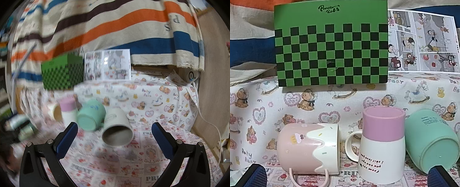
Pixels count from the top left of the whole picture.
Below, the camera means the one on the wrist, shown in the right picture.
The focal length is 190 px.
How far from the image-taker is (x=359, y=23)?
0.272m

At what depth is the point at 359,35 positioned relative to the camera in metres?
0.277

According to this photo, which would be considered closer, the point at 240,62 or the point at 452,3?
the point at 240,62

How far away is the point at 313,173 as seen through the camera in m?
0.272

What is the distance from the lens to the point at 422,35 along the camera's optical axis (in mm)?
415

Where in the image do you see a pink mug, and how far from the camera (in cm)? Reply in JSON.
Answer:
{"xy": [308, 150], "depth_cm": 26.0}

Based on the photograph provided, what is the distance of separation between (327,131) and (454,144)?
19.6cm

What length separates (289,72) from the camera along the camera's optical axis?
29.0 centimetres

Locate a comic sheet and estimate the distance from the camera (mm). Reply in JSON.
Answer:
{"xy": [424, 42], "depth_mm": 413}

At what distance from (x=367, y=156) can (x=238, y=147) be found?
264 millimetres

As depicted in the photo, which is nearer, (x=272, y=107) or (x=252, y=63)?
(x=272, y=107)

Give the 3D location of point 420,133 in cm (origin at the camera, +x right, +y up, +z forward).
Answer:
(11.7, -6.0, 27.7)

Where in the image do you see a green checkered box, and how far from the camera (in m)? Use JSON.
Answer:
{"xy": [331, 46], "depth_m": 0.281}

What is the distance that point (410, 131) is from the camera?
30.0 centimetres

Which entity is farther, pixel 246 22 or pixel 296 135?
pixel 246 22

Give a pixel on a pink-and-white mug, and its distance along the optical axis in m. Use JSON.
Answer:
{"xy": [382, 147], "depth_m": 0.257}

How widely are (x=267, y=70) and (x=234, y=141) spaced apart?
0.537 ft

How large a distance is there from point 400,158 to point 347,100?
126 mm

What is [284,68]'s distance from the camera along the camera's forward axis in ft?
0.946

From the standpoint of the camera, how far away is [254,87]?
32.0 centimetres

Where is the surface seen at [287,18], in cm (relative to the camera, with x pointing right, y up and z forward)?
(-8.7, 11.6, 26.7)

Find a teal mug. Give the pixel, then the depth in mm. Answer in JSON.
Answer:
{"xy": [432, 141], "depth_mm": 250}
